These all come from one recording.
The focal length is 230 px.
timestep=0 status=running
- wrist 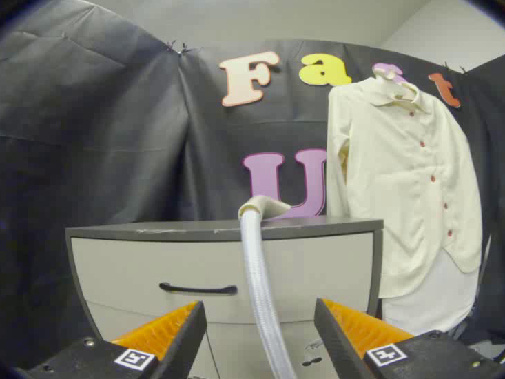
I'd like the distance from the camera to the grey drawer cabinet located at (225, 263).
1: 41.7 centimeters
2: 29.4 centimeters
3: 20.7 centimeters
2
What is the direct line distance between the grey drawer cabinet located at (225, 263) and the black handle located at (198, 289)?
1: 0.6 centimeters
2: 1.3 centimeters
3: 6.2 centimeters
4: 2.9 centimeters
3
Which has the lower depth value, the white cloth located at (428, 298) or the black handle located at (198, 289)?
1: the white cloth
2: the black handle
2
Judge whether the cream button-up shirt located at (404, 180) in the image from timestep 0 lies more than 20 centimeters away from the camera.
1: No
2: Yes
2
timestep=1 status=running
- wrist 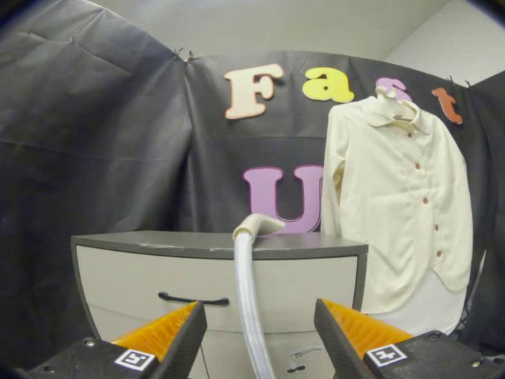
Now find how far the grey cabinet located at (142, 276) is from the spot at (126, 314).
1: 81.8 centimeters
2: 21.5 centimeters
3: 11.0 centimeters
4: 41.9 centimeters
3
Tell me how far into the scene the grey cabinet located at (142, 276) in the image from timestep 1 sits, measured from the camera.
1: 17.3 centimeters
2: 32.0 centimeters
2
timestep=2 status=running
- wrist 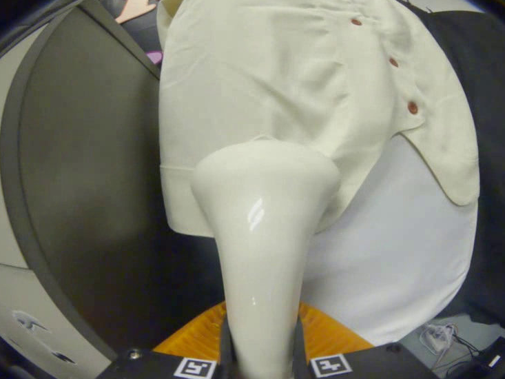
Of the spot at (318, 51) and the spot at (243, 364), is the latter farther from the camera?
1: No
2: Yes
1
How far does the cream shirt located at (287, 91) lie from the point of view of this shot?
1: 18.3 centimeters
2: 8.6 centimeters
1
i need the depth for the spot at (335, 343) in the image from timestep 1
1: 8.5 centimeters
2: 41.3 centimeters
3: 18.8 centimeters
1
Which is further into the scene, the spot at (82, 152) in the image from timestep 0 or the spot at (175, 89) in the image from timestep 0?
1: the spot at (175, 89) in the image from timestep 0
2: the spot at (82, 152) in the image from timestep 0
1
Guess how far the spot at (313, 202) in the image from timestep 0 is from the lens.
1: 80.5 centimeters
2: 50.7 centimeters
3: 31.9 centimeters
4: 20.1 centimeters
1
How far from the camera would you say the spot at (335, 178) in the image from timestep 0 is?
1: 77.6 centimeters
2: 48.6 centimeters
2
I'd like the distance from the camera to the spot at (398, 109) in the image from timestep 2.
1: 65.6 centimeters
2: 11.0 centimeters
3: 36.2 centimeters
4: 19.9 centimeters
4
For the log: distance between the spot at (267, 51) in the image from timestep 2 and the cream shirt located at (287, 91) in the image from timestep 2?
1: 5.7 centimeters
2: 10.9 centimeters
1
